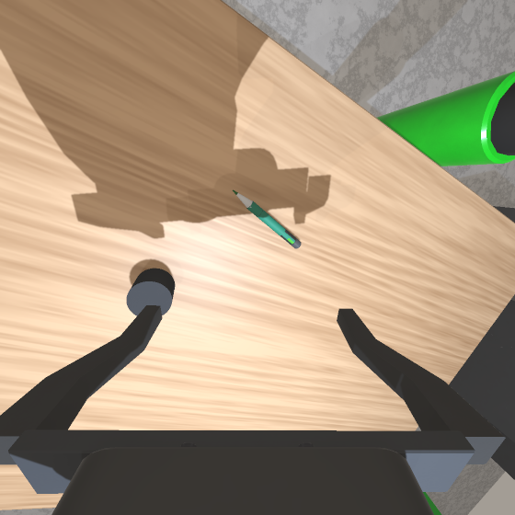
- Report the horizontal and vertical correction that brings the gripper in line with point [73, 39]. Answer in a sentence.
- You'd go 4.8 inches to the left and 6.4 inches up.
- What forward distance along the approach axis separates the fingertips from the cap at [151, 291]? Tell me briefly.
- About 2.1 inches.
- Project the fingertip-to-pen at [268, 221] vector onto the approach axis: how long is it? Tell me briefly.
- Approx. 4.0 inches.
- Identify whether the cap at [151, 291] is left or right of the gripper in the image. Tell me briefly.
- Confirmed: left.
- Estimate the left/right move needed to align the gripper with the pen at [268, 221]. Tell me briefly.
- About 0.7 inches to the right, I think.
